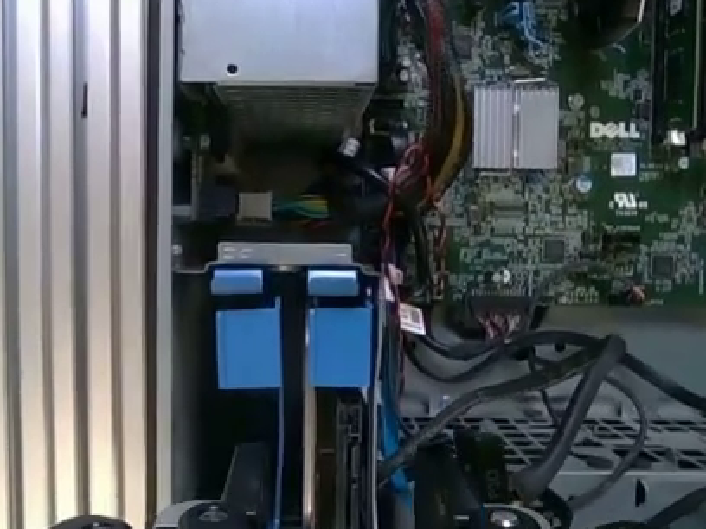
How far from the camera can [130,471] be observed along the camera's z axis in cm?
36.8

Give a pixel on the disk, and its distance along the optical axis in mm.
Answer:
[343, 497], 236 mm

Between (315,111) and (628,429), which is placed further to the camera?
(628,429)

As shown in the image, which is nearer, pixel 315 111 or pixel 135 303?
pixel 315 111

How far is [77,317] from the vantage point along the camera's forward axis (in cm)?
36.2

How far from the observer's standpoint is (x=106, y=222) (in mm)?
364

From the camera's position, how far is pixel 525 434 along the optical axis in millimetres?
350

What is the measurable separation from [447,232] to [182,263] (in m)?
0.179

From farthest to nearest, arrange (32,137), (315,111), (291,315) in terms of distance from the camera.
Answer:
1. (32,137)
2. (315,111)
3. (291,315)

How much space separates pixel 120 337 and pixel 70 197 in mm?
81

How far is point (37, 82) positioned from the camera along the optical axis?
1.171ft

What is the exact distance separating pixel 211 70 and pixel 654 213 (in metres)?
0.267

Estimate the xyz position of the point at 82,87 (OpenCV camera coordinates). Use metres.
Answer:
(-0.148, -0.097, 0.361)

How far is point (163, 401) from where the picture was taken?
211 mm

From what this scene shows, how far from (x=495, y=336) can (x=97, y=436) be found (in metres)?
0.221

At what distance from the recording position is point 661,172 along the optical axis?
0.378 meters

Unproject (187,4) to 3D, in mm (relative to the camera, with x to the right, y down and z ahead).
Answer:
(-51, -81, 208)

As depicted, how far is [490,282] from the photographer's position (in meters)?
0.371
